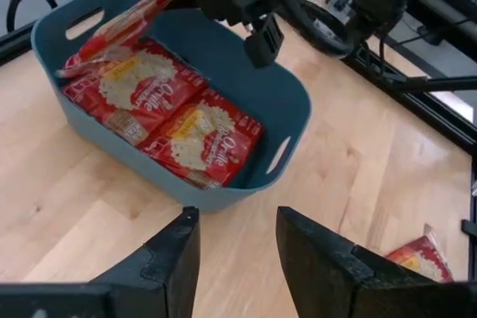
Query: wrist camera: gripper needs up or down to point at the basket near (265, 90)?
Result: Shift up.
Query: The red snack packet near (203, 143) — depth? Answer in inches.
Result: That's 13.8 inches.
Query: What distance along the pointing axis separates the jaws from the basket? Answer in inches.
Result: 11.6 inches in the pointing direction.
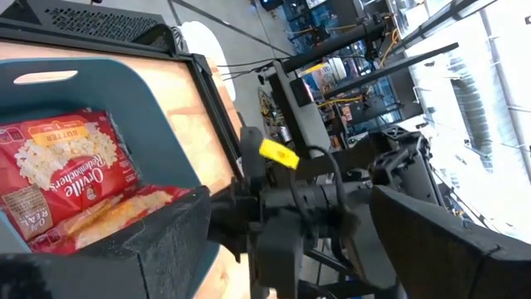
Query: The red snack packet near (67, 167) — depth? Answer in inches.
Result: That's 11.0 inches.
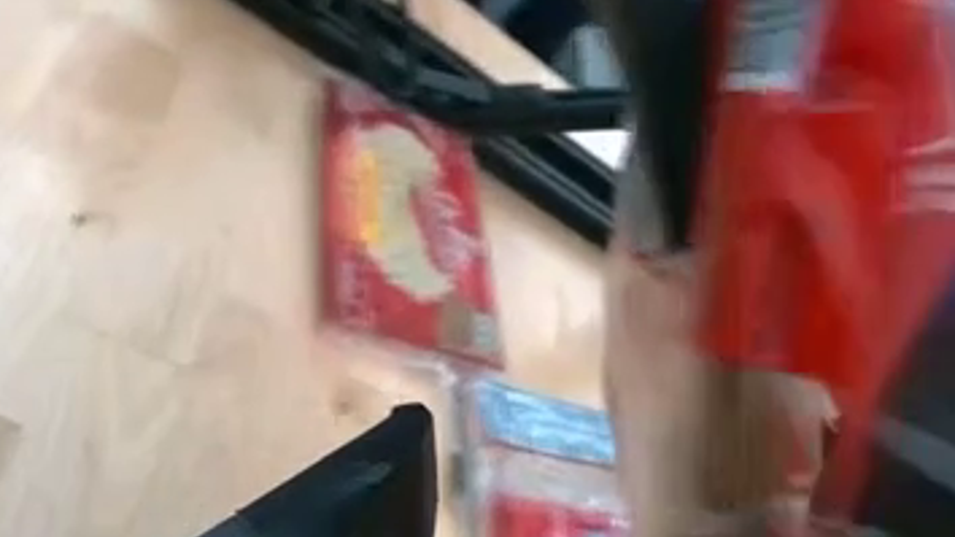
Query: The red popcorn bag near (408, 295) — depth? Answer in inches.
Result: That's 17.1 inches.
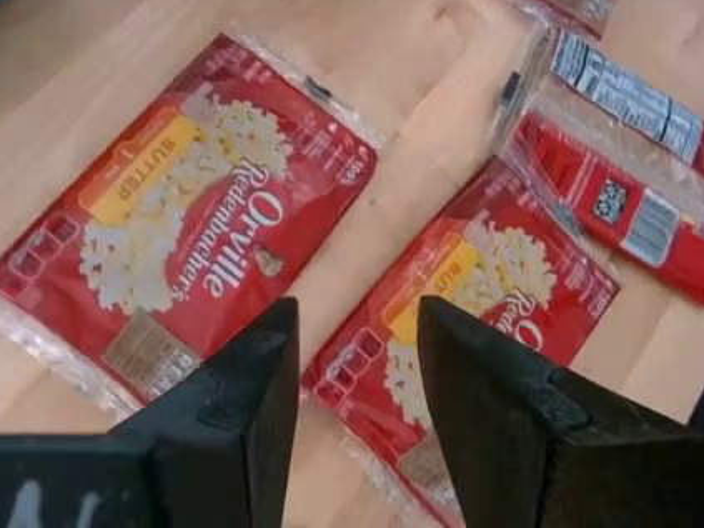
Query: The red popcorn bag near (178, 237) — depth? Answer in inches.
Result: That's 9.3 inches.
